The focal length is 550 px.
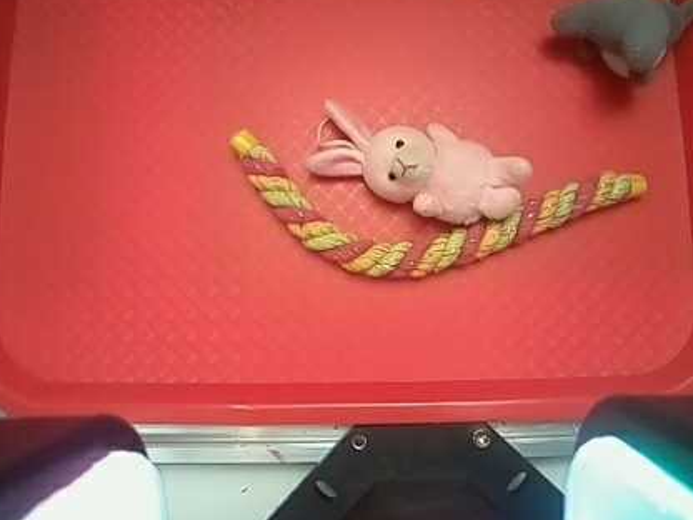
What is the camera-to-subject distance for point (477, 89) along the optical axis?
0.980ft

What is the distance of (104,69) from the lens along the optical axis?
0.30 m

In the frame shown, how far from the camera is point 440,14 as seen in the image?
30.3cm

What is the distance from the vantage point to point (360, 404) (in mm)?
271

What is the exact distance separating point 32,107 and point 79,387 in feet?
0.52

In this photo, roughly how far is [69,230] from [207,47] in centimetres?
12.7

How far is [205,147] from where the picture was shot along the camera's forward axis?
29.8 centimetres

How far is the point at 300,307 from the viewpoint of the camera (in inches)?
11.36

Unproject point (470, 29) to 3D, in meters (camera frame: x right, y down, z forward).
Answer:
(0.069, -0.129, 0.302)

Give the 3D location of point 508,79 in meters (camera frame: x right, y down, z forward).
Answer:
(0.090, -0.100, 0.299)

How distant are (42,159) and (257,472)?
0.21m

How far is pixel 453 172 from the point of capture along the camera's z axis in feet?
0.87

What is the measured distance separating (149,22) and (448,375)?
257 mm

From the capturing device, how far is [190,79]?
302mm

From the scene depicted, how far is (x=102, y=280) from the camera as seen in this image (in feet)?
0.96

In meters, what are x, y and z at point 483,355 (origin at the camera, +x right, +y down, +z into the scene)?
(0.071, 0.050, 0.284)

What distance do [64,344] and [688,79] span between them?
1.213 feet

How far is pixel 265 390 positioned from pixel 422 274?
0.327 feet
